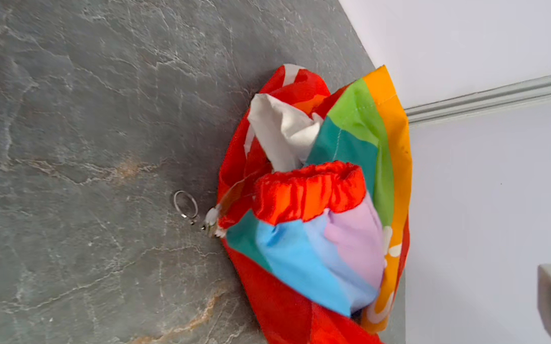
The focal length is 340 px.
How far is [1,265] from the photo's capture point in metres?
0.148

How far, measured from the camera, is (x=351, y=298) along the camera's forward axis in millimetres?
207

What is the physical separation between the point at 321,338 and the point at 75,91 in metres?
0.191

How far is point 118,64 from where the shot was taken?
0.704 ft

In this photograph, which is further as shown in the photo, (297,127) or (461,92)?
(461,92)

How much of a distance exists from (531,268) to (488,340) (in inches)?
6.19

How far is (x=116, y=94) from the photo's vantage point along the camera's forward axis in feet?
0.688

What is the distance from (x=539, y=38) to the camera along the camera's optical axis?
0.660 metres

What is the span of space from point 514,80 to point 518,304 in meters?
0.438

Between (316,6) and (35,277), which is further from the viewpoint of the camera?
(316,6)

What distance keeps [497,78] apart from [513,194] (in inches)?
9.20

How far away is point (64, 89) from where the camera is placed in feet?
0.606

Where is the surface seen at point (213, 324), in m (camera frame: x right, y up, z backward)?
(-0.048, -0.110, -0.251)

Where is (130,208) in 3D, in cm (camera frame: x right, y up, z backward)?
(-9.0, -2.2, -20.7)

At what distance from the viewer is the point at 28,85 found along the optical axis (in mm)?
170

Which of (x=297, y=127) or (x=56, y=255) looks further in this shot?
(x=297, y=127)

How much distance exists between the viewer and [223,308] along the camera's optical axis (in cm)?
26.2

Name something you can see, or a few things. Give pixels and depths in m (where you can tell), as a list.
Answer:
- red cuff (307, 190): 0.184 m
- metal ring (186, 206)
